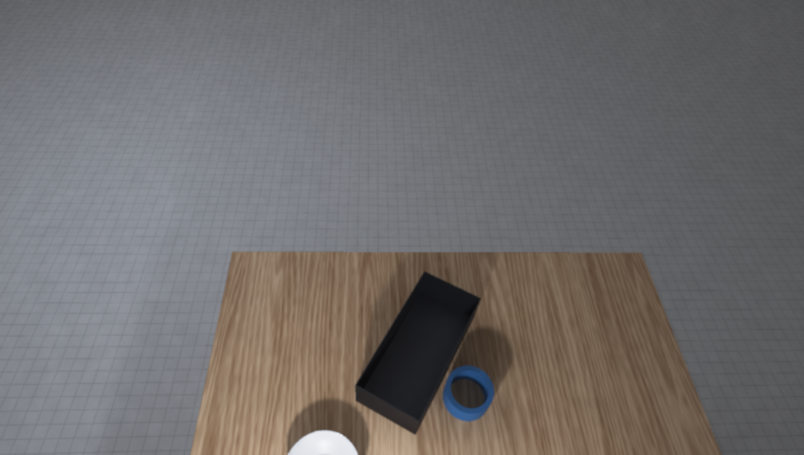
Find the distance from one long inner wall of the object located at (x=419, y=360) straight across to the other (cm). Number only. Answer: 13
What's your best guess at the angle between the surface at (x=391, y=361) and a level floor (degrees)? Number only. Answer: 0
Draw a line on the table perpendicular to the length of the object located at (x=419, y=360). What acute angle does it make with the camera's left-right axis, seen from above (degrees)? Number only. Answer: 24
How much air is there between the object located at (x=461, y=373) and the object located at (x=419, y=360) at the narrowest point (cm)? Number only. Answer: 1
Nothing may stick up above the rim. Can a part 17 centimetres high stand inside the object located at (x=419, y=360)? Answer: no
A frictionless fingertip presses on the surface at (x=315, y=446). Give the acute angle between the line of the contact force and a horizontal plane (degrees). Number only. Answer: 55
